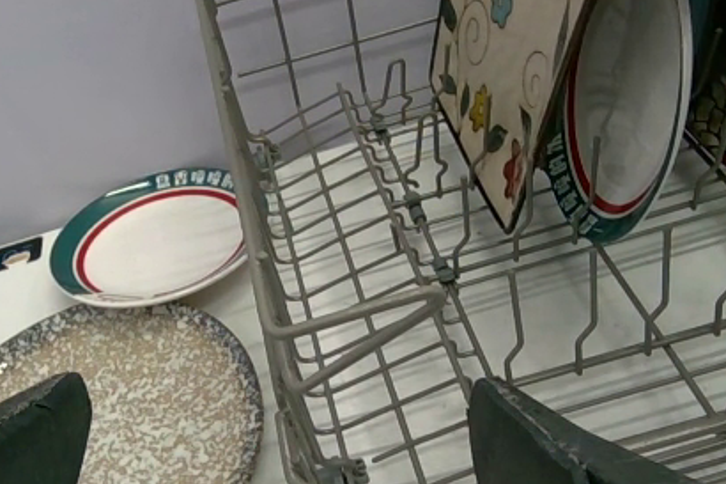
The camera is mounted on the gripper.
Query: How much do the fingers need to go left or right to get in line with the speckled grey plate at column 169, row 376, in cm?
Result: 9.6 cm left
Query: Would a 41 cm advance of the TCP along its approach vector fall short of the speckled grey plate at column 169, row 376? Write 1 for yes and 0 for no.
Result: 0
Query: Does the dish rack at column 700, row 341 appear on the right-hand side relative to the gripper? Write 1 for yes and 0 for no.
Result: 1
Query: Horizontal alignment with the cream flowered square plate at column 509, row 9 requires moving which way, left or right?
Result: right
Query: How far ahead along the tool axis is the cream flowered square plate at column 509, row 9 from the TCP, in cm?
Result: 37.0 cm
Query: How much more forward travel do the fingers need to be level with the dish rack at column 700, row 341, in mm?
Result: 190 mm
